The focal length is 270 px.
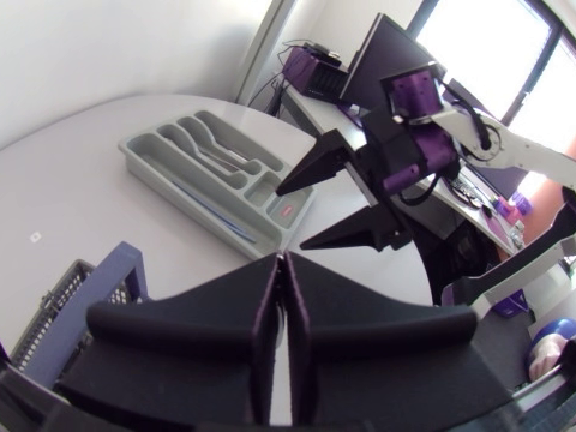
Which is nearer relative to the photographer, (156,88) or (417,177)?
(417,177)

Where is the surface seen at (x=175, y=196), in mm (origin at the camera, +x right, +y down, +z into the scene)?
(-184, -31, 420)

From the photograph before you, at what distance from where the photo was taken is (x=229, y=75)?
3.734 ft

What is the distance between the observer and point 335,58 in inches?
46.22

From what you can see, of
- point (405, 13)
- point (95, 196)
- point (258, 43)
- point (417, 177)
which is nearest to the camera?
point (417, 177)

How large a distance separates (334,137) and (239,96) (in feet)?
2.304

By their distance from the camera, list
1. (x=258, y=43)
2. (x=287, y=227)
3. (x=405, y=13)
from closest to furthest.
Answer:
(x=287, y=227), (x=258, y=43), (x=405, y=13)

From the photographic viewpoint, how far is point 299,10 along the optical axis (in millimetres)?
1332

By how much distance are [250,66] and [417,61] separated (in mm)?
878

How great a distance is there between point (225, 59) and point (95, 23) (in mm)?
698

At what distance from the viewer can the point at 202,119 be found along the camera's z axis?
62.9 centimetres

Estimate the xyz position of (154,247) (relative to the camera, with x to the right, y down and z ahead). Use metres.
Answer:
(-0.207, 0.052, 0.386)

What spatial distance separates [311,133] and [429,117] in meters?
0.932

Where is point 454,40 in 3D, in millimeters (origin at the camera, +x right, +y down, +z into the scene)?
(1410, -1431, 1605)

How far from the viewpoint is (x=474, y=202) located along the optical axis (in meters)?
1.367

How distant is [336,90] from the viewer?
129.6 centimetres

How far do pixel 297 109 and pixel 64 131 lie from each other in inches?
40.51

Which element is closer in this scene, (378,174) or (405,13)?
(378,174)

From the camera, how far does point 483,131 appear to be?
212 mm

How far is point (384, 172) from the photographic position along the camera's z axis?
252mm

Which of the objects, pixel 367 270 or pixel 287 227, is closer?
pixel 287 227

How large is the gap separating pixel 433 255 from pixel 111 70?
7.801 ft

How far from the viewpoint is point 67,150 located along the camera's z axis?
0.410 meters
